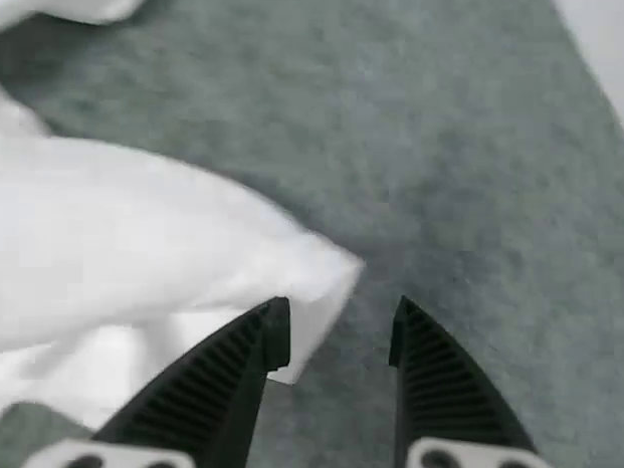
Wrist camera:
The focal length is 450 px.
<question>Compared to the spot at pixel x=287, y=132, how much farther from the lens is the spot at pixel x=479, y=182?</question>
<answer>3.1 centimeters</answer>
<question>Estimate, in the real 3D scene, the distance from the white shirt at x=139, y=246 to the spot at pixel x=181, y=154.</question>
<answer>3.6 centimeters</answer>
<question>Depth of the white shirt at x=139, y=246 from the viewer?</question>
<answer>15.1 centimeters</answer>
<question>i need the depth for the spot at pixel x=545, y=446</question>
<answer>21.9 centimeters</answer>
<question>Say the depth of the spot at pixel x=553, y=301.</question>
<answer>22.1 centimeters</answer>
